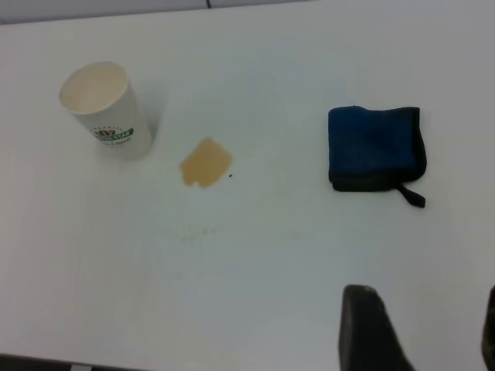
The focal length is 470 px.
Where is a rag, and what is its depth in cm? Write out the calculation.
Position in the image: (375, 147)
Endpoints: (329, 156), (425, 157)
Span in pixels = √((425 - 329)² + (157 - 156)²) = 96 px
Real span ≈ 10.9 cm
Distance = focal length × real span / span in pixels = 470 × 10.9 / 96 = 53.4 cm
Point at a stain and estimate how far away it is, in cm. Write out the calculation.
Position in the image: (205, 162)
Endpoints: (187, 185), (222, 146)
Span in pixels = √((222 - 187)² + (185 - 146)²) = 52 px
Real span ≈ 6.9 cm
Distance = focal length × real span / span in pixels = 470 × 6.9 / 52 = 62.4 cm
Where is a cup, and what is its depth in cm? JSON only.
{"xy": [104, 107], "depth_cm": 52.4}
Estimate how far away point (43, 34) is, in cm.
82.3
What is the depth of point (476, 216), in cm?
50.3
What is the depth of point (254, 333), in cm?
48.3
